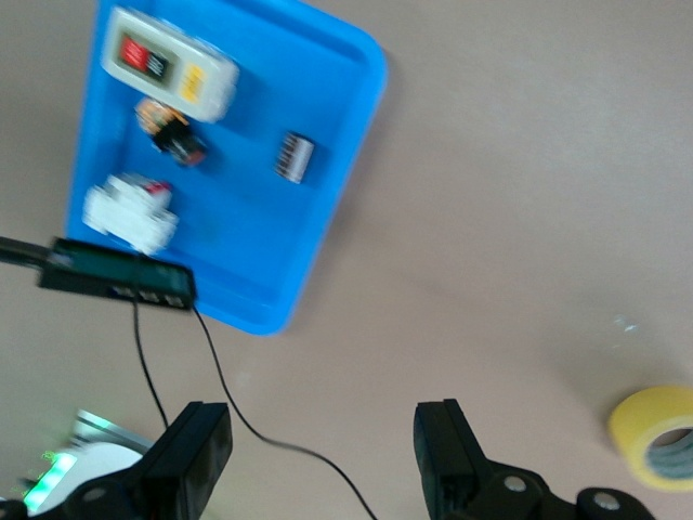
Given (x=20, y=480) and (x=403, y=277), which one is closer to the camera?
(x=403, y=277)

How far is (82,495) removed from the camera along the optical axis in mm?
96

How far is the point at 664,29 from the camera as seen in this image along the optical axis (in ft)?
1.17

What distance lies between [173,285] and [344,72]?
0.25m

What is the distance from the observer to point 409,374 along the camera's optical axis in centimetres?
51.7

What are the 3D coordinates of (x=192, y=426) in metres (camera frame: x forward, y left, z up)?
(0.136, 0.051, -0.053)

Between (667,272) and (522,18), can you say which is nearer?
(522,18)

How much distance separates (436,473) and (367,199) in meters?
0.35

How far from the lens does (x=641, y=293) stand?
443 mm

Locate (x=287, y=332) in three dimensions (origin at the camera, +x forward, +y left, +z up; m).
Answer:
(0.515, 0.076, -0.082)

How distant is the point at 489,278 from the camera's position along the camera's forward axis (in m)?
0.46

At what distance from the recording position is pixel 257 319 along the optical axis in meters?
0.48

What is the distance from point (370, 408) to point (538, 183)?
33.8 centimetres

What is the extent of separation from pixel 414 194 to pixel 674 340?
13.04 inches

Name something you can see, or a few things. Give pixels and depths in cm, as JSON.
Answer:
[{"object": "blue tray", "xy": [347, 163], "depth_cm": 40.3}]

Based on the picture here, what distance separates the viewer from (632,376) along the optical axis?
48.1 cm

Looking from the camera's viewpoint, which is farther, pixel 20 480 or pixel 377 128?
pixel 20 480

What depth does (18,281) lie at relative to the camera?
534 millimetres
